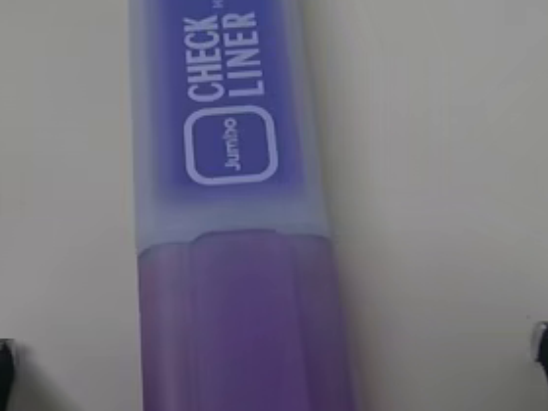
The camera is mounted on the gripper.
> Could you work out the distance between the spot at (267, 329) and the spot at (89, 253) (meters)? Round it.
About 0.03 m.
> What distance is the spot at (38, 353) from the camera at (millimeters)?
Looks like 98 mm.
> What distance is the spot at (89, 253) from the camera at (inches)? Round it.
Roughly 4 in.
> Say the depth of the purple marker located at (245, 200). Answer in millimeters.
I'd estimate 94 mm.
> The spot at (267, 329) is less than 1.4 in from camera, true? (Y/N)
N.
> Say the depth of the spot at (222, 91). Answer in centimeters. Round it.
Roughly 10 cm.
